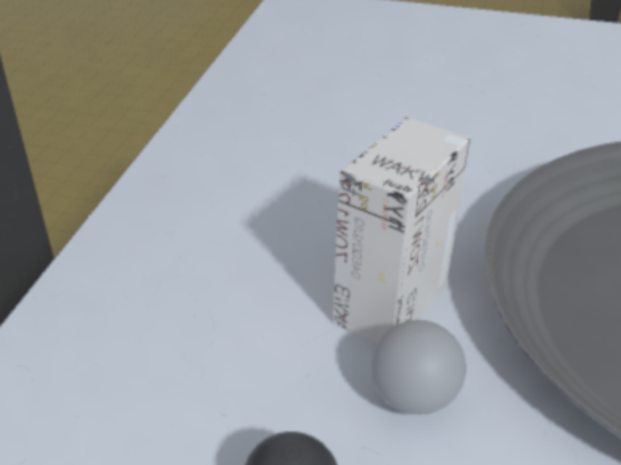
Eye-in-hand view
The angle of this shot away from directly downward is 53 deg.
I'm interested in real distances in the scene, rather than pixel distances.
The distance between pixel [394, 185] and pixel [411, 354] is 7 cm.
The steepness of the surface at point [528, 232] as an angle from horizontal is 30 deg.
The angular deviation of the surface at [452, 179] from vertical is 0 deg.
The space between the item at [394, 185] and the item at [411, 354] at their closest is 1 cm.
